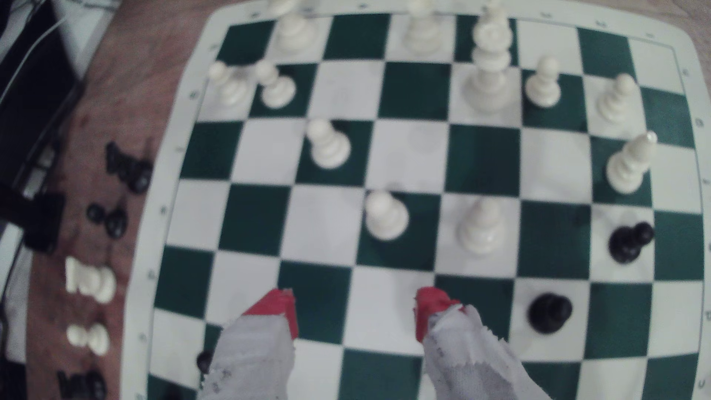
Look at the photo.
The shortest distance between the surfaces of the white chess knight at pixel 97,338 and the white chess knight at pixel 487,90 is 9.7in.
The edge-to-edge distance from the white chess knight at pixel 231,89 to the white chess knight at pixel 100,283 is 4.9in.
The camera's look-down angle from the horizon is 67 degrees.
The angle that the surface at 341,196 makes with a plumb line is 90 degrees.
